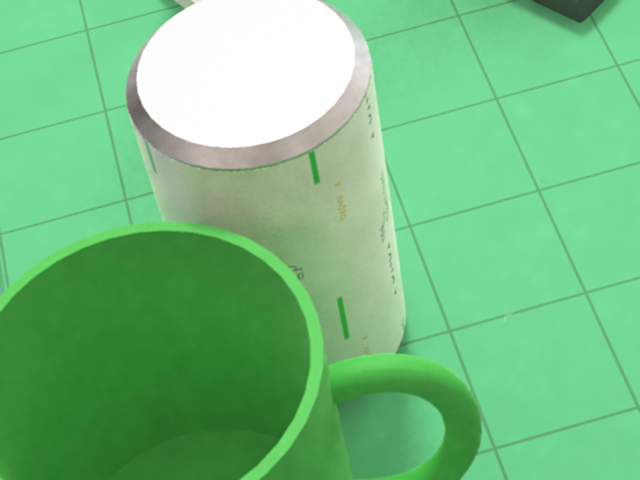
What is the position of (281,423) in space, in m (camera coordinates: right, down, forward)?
(-0.012, 0.055, 0.469)

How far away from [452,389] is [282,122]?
8.0cm

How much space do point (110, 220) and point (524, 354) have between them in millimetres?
154

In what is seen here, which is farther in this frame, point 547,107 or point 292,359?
point 547,107

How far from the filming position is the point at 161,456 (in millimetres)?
480

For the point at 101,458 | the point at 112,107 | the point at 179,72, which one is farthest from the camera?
the point at 112,107

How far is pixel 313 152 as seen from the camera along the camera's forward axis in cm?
39.9

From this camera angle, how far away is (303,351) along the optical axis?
41.3 centimetres

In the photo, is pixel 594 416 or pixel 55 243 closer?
pixel 594 416

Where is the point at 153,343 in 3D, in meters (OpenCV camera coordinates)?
(-0.047, 0.029, 0.445)

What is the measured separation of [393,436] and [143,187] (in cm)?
13.8

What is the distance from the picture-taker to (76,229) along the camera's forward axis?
21.52 inches

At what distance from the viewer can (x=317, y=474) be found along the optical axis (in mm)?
383

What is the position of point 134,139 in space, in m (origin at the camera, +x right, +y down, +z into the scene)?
(-0.068, -0.037, 0.570)

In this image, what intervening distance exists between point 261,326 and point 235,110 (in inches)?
2.45

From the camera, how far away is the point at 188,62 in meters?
0.42

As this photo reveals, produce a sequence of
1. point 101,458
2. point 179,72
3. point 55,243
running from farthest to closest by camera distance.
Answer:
point 55,243 → point 101,458 → point 179,72

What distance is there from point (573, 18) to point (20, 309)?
26.2 cm

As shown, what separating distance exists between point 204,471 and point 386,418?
58mm

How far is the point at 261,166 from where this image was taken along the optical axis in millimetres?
396

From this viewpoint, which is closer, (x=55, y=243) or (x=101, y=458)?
(x=101, y=458)

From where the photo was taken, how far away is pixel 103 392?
1.479 ft

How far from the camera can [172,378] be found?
46.0 cm
